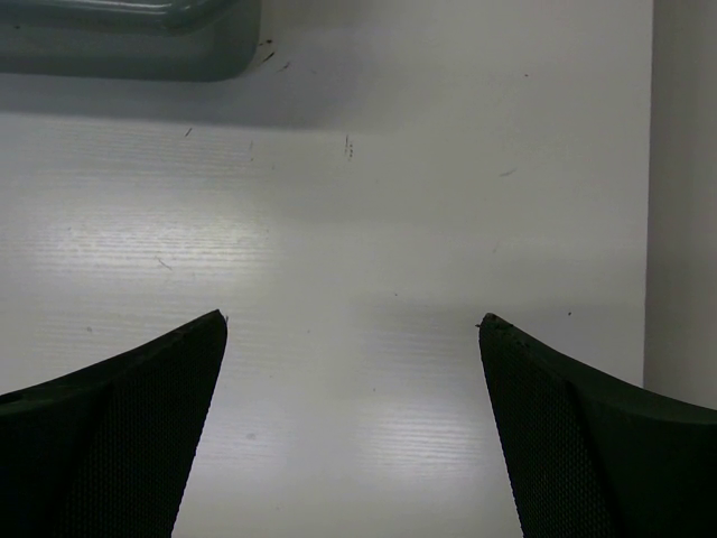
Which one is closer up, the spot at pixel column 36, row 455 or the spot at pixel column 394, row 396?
the spot at pixel column 36, row 455
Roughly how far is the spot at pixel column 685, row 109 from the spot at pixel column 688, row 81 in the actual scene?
2 centimeters
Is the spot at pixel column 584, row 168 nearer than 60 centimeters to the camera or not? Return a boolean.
true
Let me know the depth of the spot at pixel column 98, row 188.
32 centimeters
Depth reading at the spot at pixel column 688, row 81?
33 centimeters
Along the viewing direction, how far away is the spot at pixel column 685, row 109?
33 centimeters
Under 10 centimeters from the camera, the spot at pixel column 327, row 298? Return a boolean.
false
